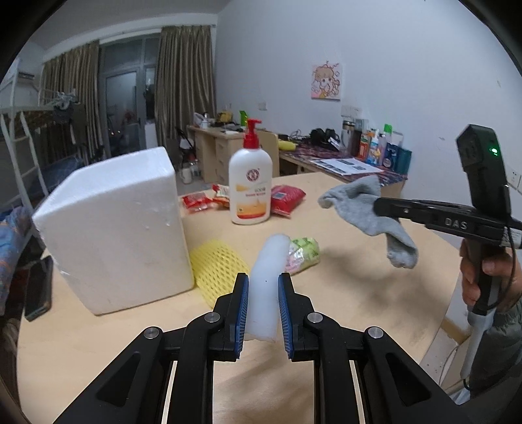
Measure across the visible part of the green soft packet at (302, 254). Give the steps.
Actual size ≈ 5.0 cm
Endpoints: (302, 237), (302, 270)
Size in pixels = 270 − 237 = 33 px
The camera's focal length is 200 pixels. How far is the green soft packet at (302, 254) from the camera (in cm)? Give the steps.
Distance = focal length × actual size / size in pixels = 200 × 5.0 / 33 = 30.3 cm
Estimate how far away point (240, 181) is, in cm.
34.5
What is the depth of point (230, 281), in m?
0.25
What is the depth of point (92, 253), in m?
0.15
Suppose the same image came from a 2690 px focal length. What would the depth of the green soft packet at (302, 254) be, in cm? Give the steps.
Distance = focal length × actual size / size in pixels = 2690 × 5.0 / 33 = 407.6 cm
